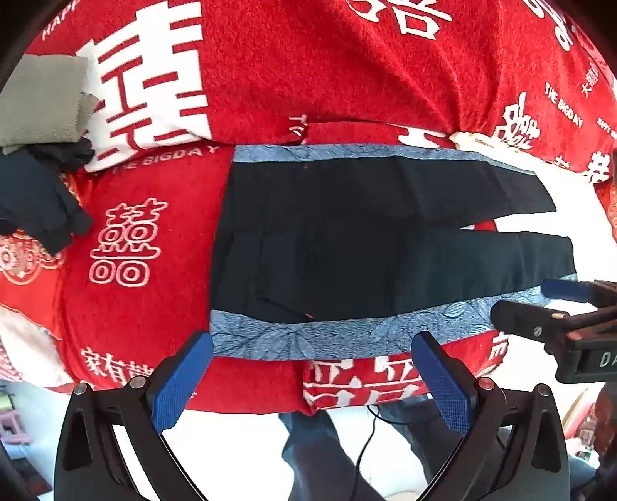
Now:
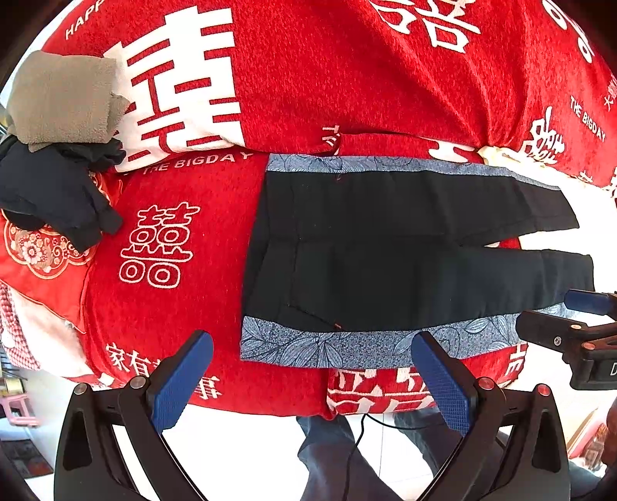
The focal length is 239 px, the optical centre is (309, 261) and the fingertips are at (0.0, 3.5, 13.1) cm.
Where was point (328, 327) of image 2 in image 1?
[299, 317]
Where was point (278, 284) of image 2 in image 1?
[245, 275]
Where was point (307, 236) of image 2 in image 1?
[274, 227]
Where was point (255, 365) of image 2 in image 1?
[226, 360]
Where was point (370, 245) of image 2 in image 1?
[340, 231]
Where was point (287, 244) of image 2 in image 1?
[253, 236]
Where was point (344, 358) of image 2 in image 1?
[317, 349]
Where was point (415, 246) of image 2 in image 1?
[387, 230]
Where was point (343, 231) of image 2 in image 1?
[311, 219]
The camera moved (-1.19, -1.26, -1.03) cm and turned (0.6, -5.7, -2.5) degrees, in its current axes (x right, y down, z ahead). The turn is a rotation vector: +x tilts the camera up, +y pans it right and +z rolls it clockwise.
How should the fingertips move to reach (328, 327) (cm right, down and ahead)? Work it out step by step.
In image 1: (299, 317)
Lens distortion: small
Without the rotation = (299, 317) rotated by (-0.6, 5.7, 2.5) degrees = (320, 320)
Disparity in x = 320 - 328 = -8 px, too small to triangulate
Depth by eye ~ 30.0 cm
Right of the camera ~ 2.5 cm
Down from the camera ~ 8.4 cm
From the fingertips = (right, down, depth) - fingertips = (2.5, 8.4, 30.0) - (0.0, 3.5, 13.1) = (2.5, 4.9, 16.9) cm
Between the fingers? no
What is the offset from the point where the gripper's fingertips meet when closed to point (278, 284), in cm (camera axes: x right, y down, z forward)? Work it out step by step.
In image 1: (245, 275)
Lens distortion: small
Without the rotation = (245, 275) rotated by (-0.6, 5.7, 2.5) degrees = (269, 275)
Disparity in x = 269 - 278 = -9 px, too small to triangulate
Depth by eye ~ 34.1 cm
Right of the camera = (x - centre x) * depth / focal length = (278 - 309) * 34.1 / 239 = -4.4 cm
Down from the camera = (y - centre y) * depth / focal length = (284 - 261) * 34.1 / 239 = 3.3 cm
From the fingertips = (right, down, depth) - fingertips = (-4.4, 3.3, 34.1) - (0.0, 3.5, 13.1) = (-4.4, -0.2, 21.0) cm
Between the fingers? no
